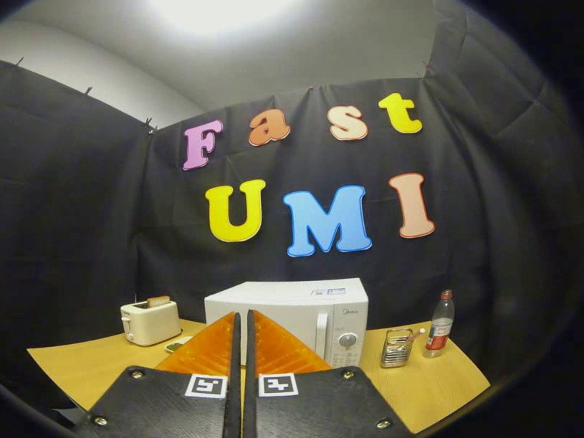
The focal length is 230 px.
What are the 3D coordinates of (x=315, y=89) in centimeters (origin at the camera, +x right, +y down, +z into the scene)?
(16.7, -82.1, 113.1)

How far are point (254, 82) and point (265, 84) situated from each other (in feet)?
0.432

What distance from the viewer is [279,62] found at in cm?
190.3

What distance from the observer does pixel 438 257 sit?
0.823 meters

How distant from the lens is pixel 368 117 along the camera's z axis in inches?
40.37

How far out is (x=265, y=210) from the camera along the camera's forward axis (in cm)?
101.8

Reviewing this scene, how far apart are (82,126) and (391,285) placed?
1723mm

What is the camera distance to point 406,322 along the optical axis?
0.788 m

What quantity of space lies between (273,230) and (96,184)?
94.8 centimetres

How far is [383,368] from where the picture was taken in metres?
0.445

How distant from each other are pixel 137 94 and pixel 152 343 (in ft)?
7.662

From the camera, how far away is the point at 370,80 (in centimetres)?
107.3

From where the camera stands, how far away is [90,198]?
839 millimetres

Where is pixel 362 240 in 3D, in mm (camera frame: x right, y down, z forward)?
(286, 97, 909)

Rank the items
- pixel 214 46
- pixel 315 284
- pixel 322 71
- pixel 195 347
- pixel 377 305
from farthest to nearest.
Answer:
pixel 322 71, pixel 214 46, pixel 377 305, pixel 315 284, pixel 195 347

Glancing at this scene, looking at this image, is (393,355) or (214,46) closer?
(393,355)

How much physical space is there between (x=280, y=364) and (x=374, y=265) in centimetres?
87.1

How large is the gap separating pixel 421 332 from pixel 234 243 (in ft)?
2.760

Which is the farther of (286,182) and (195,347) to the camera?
(286,182)

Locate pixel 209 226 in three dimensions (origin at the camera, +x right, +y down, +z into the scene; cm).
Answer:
(-38.5, 3.9, 105.3)

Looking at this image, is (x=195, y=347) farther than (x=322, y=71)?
No

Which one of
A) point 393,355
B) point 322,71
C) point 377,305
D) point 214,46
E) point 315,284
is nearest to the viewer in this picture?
point 393,355

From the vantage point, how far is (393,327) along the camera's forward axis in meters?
0.797
